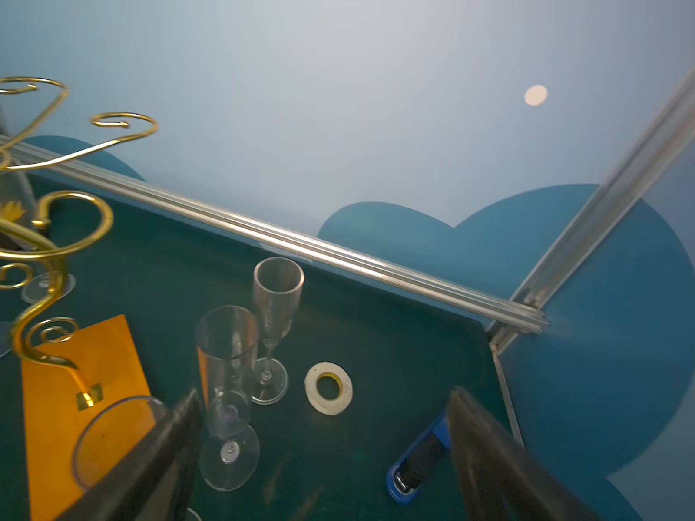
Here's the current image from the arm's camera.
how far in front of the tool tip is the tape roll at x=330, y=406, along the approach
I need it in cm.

21.3 cm or so.

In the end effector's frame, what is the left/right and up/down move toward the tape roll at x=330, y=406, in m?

Move 0.021 m right and 0.306 m down.

